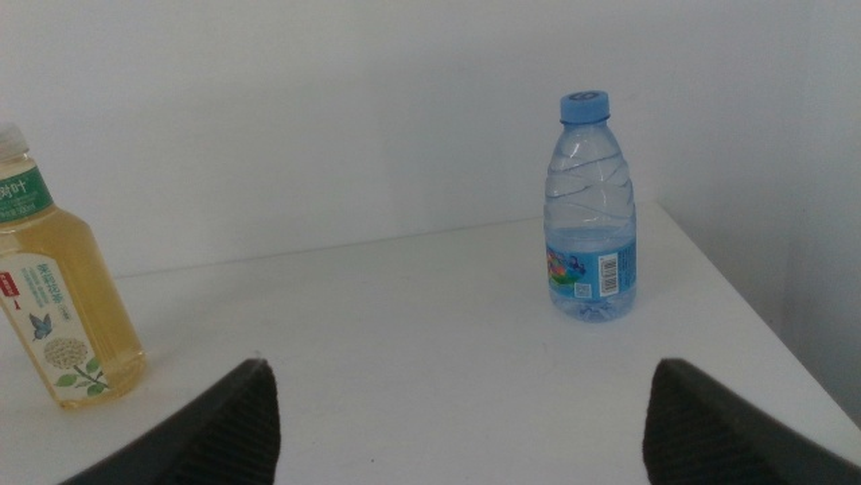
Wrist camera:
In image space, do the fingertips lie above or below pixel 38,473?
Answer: Above.
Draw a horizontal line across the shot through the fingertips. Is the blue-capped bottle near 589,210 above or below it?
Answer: Above.
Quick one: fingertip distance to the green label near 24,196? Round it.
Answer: 40cm.
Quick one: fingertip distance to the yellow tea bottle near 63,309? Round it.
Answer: 41cm.
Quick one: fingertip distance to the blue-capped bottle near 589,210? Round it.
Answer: 32cm.
